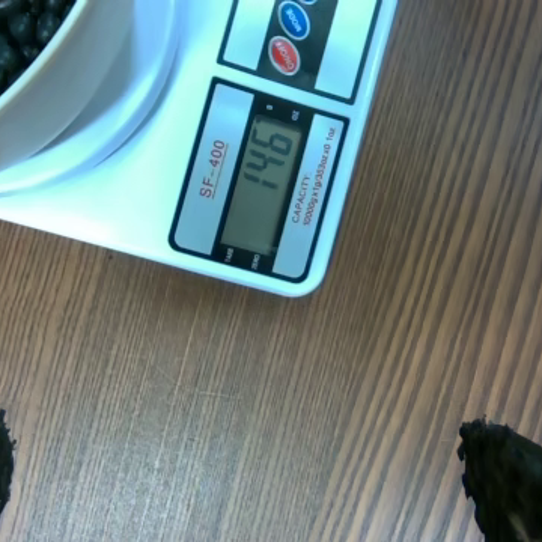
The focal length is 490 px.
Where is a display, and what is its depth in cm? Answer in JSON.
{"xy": [264, 181], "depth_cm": 18.8}
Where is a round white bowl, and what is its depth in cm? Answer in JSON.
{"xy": [9, 133], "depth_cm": 11.5}
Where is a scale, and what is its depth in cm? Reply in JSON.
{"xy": [193, 178], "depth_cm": 18.6}
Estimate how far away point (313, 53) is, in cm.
18.7
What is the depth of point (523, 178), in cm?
20.4
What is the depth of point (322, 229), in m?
0.190
